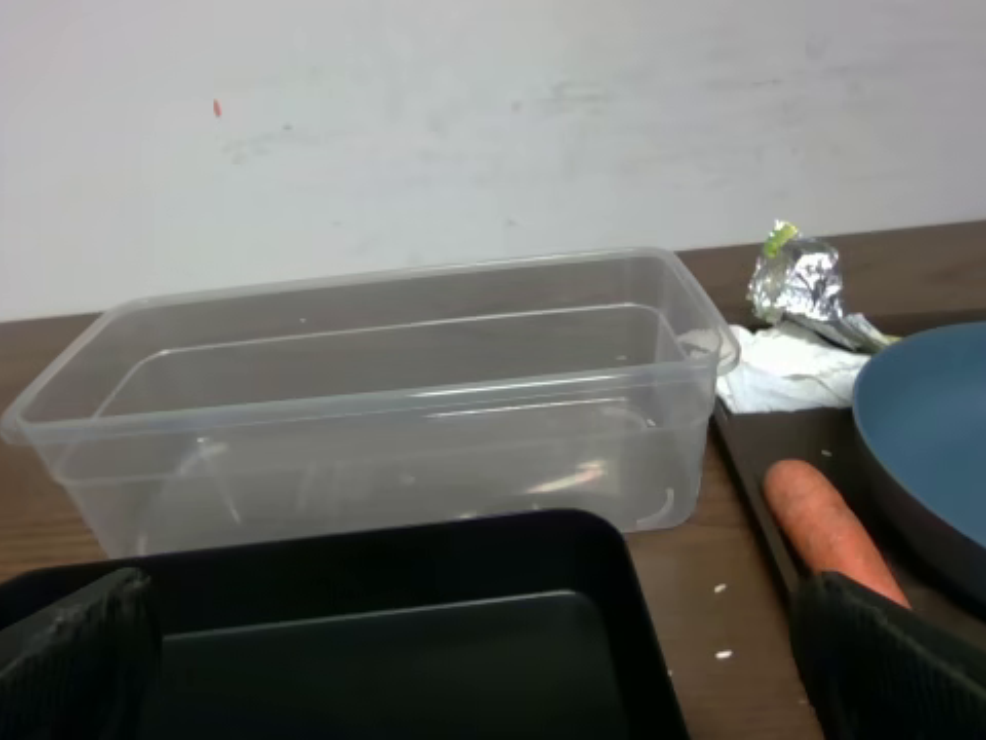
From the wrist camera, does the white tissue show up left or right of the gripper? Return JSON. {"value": "right"}
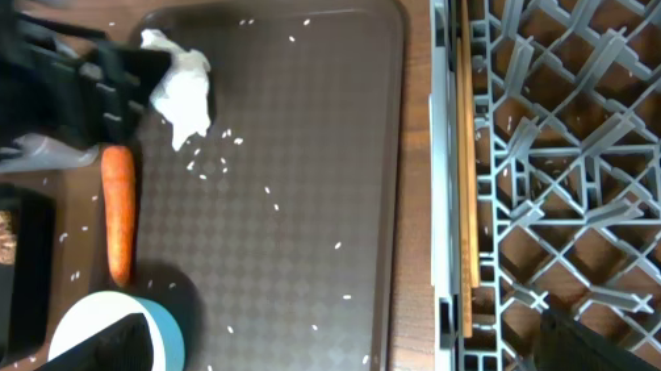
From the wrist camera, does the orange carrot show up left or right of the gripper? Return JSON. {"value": "left"}
